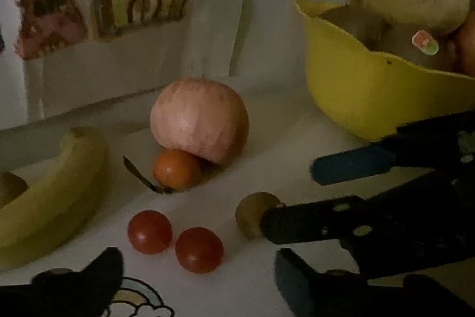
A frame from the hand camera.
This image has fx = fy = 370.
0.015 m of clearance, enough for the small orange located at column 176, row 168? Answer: No.
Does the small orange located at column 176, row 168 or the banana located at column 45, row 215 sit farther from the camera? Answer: small orange
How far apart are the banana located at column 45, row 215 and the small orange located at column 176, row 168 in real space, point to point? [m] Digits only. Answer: 0.088
